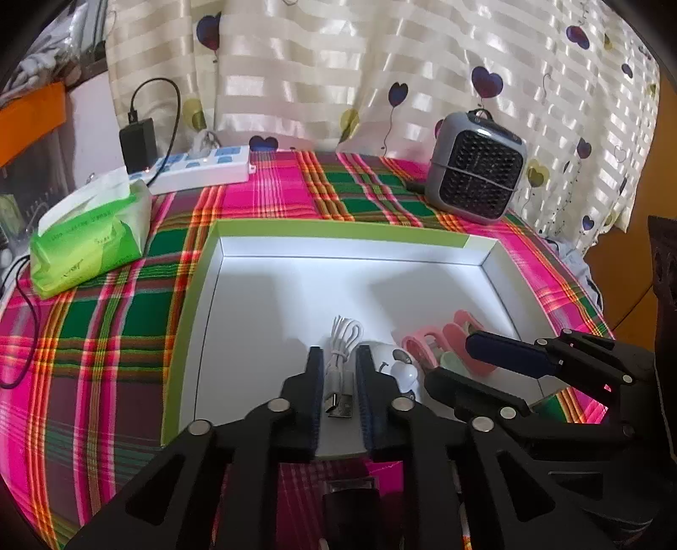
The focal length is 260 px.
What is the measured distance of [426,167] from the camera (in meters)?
0.420

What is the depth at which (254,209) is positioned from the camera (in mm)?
243

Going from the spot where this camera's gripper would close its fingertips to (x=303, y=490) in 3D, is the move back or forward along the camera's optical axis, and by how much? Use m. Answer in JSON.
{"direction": "back", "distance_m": 0.035}

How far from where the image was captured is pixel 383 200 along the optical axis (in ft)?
0.979

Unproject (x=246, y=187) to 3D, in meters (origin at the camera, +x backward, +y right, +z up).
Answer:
(-0.274, -0.107, 0.116)

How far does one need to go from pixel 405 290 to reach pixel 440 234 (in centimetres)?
5.6

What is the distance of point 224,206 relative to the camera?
0.241m

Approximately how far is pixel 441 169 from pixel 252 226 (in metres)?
0.223

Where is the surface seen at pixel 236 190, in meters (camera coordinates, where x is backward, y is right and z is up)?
(-0.267, -0.116, 0.111)

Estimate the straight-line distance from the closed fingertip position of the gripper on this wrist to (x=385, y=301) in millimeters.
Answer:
68

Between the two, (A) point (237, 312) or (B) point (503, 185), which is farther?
(B) point (503, 185)

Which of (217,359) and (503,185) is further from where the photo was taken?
(503,185)

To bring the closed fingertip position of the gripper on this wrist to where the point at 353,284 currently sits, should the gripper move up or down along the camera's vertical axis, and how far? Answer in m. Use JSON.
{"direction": "up", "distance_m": 0.036}

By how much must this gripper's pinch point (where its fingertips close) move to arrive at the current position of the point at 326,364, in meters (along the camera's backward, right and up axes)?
(-0.012, -0.007, -0.009)

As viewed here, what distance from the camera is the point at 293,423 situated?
0.241ft

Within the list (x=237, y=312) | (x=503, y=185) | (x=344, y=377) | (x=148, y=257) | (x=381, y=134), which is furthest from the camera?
(x=381, y=134)

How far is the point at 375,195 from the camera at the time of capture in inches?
11.93

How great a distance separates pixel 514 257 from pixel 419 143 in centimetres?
26.8

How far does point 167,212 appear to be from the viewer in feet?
0.740

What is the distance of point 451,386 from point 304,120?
1.284 ft

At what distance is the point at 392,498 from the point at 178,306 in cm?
17.4

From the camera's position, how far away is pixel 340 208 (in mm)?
266

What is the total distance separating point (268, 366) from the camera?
13.8 centimetres

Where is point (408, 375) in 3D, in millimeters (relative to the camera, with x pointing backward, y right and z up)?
(-119, 34, -43)

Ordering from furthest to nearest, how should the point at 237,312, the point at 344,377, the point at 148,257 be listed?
1. the point at 148,257
2. the point at 237,312
3. the point at 344,377

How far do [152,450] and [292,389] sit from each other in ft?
0.309

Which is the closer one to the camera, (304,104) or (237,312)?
(237,312)
